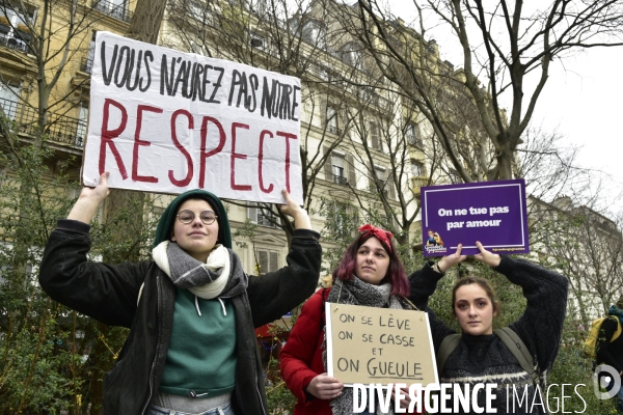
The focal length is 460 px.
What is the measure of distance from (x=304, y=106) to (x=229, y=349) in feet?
47.3

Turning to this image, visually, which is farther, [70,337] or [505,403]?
[70,337]

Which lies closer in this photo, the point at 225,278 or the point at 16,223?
the point at 225,278

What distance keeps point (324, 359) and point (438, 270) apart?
36.1 inches

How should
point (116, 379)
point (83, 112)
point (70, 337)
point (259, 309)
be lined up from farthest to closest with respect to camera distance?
point (83, 112) > point (70, 337) > point (259, 309) > point (116, 379)

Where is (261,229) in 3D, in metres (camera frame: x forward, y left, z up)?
(19.44, 2.14, -0.95)

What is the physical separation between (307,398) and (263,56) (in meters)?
8.35

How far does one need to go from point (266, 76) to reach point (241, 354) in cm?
175

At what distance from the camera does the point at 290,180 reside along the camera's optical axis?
2.75 metres

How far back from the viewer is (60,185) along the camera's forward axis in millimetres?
4422

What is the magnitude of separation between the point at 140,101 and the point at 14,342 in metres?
2.19

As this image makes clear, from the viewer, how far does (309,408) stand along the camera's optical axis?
2.15 metres

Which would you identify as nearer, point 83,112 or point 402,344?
point 402,344

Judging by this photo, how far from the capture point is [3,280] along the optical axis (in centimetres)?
401

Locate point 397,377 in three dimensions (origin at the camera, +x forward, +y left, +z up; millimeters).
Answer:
(2148, -403, -799)

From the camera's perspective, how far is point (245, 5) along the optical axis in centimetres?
991

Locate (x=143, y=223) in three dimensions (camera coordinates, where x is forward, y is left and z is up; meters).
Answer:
(4.61, 1.69, -0.16)

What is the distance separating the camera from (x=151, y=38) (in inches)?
195

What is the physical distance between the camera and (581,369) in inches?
190

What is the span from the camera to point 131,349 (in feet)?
5.60

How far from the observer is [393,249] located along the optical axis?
2496mm

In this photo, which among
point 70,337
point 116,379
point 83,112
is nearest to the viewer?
point 116,379

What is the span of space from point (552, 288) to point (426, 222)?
2.70ft
